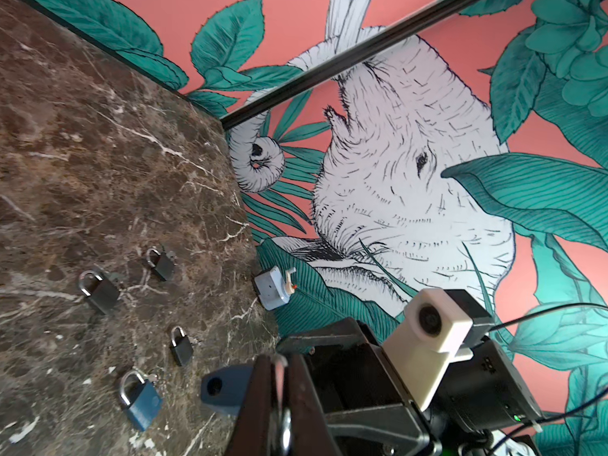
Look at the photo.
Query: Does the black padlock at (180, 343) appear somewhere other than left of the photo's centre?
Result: no
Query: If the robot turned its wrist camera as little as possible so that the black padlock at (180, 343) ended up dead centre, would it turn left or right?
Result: left
